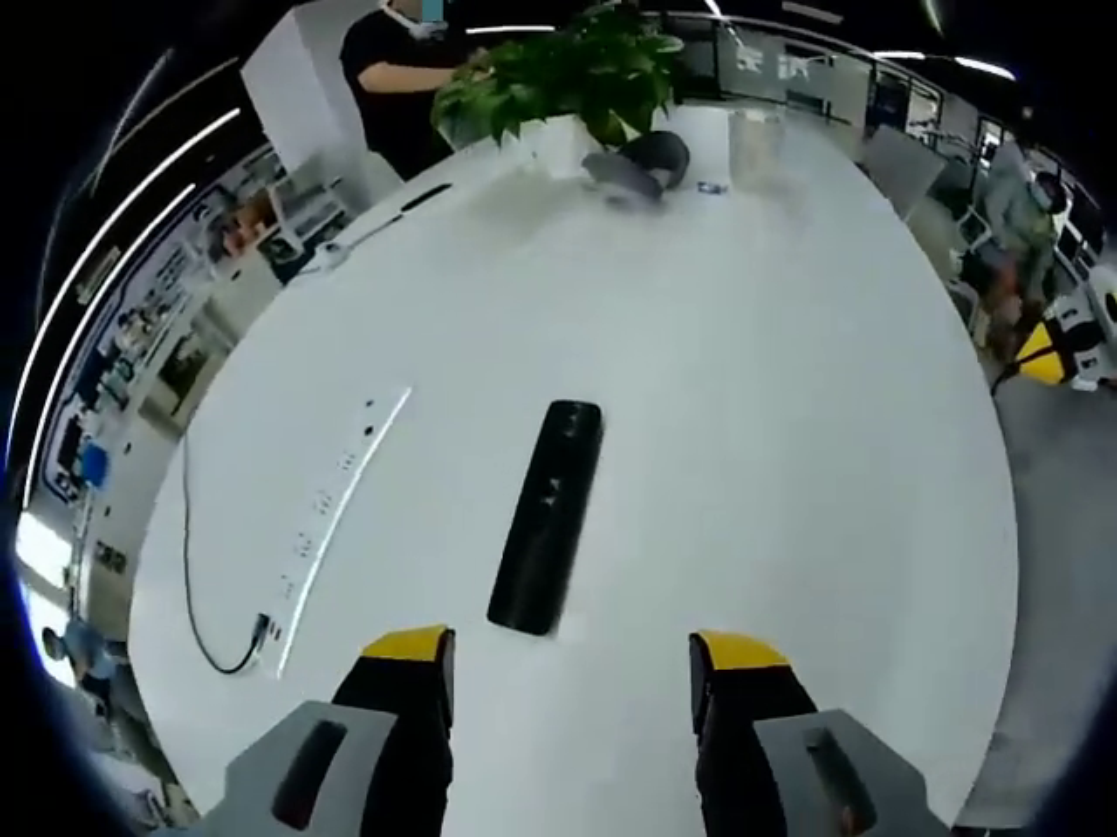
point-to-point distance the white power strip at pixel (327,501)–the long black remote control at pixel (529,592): 20.3 cm.
